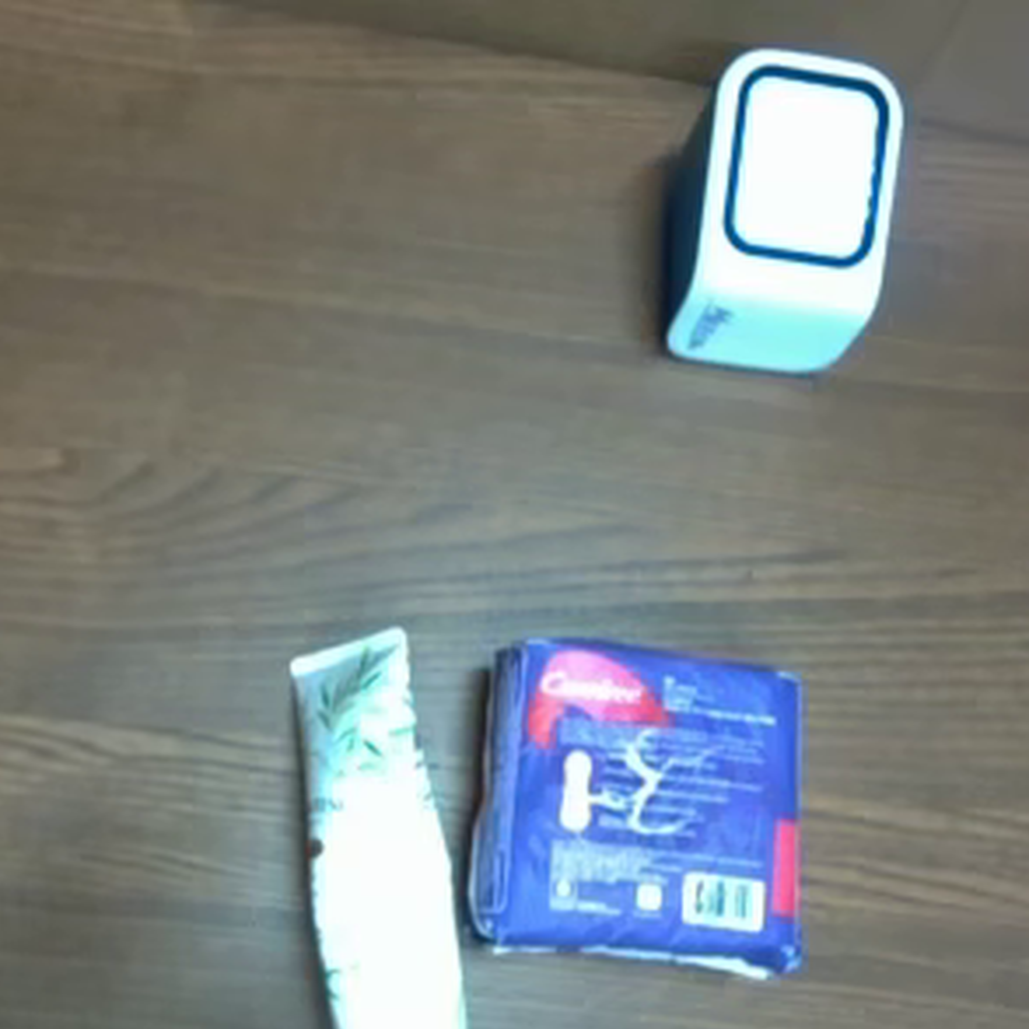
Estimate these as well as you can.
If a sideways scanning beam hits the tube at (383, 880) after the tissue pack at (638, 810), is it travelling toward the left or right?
left

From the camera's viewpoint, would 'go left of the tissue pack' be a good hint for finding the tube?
yes

